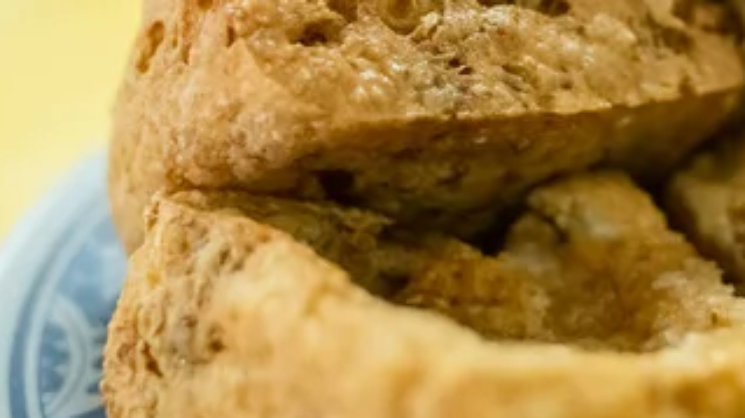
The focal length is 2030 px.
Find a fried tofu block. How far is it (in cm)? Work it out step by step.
Pixel: (414, 43)
Edge pixels: (129, 66), (722, 19)
Apparent size = √((722 − 129)² + (66 − 19)²) = 595 px
True size ≈ 4.8 cm
Depth = focal length × true size / apparent size = 2030 × 4.8 / 595 = 16.4 cm
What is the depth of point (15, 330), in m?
0.184
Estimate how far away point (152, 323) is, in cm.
15.3
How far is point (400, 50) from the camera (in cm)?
15.9
